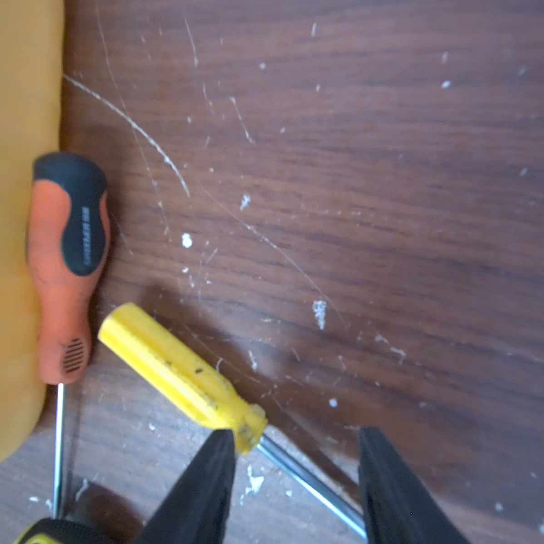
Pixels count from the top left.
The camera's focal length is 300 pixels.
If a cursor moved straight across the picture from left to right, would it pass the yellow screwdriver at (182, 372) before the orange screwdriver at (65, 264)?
no
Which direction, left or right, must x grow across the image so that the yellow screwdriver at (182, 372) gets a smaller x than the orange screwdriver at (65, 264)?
left
